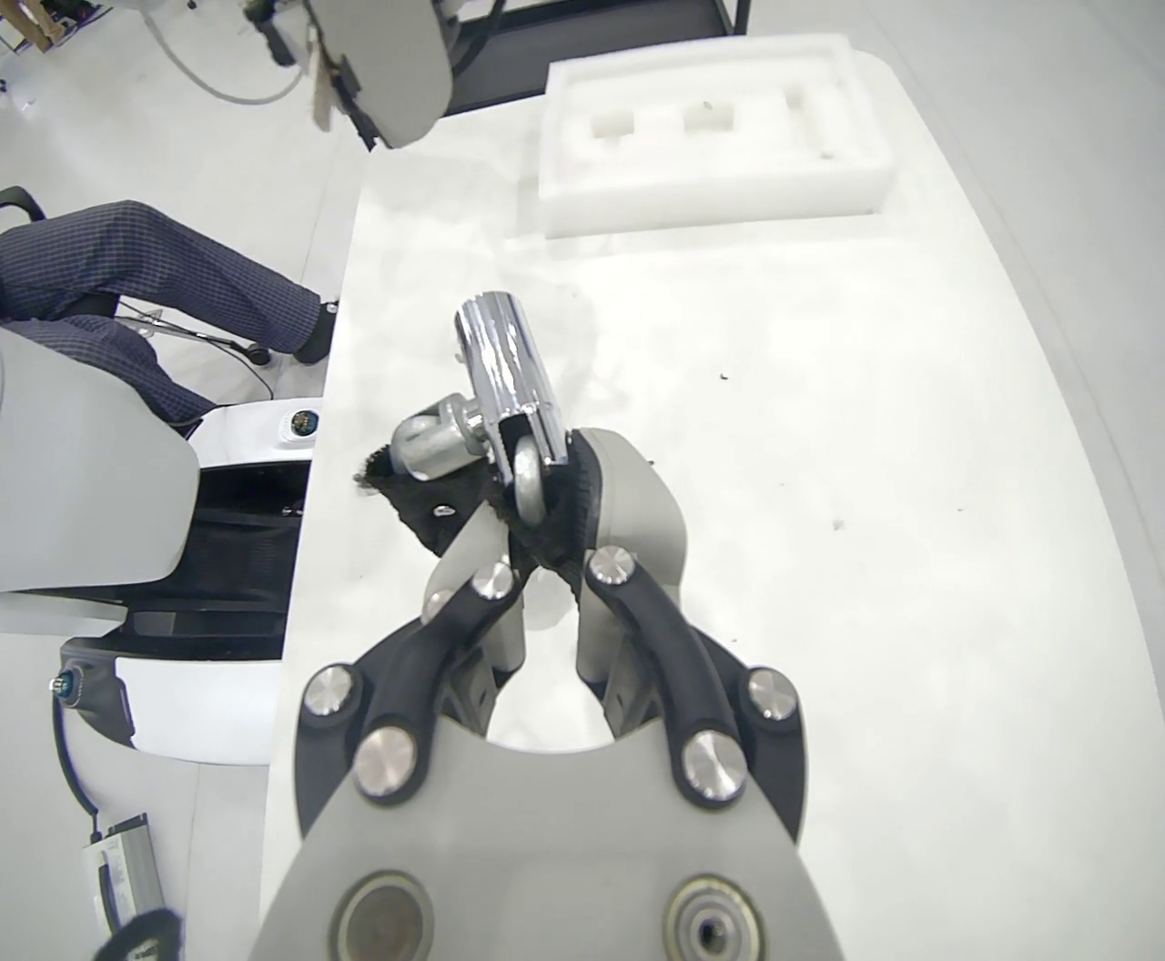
**The white foam tray — real length (millimeters)?**
297

**Which of the white foam tray or the chrome cylinder is the shorter distance from the camera?**
chrome cylinder

